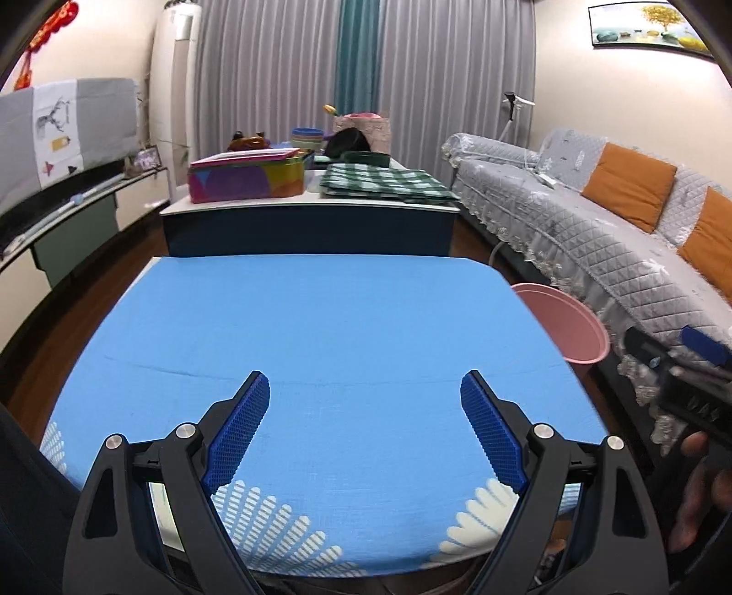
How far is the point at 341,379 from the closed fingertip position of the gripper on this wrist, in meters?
0.168

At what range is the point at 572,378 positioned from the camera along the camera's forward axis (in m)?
0.289

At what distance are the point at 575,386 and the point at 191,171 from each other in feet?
2.407

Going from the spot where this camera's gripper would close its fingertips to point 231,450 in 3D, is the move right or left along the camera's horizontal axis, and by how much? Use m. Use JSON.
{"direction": "left", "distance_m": 0.042}

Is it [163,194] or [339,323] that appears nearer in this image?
[339,323]

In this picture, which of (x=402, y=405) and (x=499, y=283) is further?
(x=499, y=283)

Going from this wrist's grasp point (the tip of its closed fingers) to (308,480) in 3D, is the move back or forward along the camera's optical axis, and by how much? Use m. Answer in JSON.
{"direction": "forward", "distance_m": 0.063}

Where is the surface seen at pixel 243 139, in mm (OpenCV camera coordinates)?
(-291, -376, 543)

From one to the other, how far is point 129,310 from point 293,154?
427mm

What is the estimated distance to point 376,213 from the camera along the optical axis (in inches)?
19.08

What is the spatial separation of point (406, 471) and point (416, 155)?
236.2 centimetres

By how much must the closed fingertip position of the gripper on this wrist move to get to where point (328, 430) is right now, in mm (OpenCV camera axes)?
(-34, 86, 107)

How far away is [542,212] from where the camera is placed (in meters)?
0.879

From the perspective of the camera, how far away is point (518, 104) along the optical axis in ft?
5.358

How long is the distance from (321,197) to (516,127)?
226.1 centimetres

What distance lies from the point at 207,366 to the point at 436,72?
248.4cm

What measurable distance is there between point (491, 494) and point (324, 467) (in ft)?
0.484

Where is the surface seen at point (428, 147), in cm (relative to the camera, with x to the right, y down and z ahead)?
(52.1, -125.8, 207.4)

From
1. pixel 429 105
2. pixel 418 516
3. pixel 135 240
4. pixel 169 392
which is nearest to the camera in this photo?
pixel 418 516

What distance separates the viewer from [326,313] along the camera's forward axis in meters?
0.379

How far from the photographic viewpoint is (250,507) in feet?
0.537

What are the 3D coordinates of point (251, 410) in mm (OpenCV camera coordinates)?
(-42, 41, 91)

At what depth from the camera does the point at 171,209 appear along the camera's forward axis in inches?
18.05

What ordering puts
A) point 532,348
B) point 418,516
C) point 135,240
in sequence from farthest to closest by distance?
1. point 135,240
2. point 532,348
3. point 418,516

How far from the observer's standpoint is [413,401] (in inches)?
10.63

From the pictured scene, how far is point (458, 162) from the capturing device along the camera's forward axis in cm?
163.0

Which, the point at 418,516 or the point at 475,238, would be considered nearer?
the point at 418,516
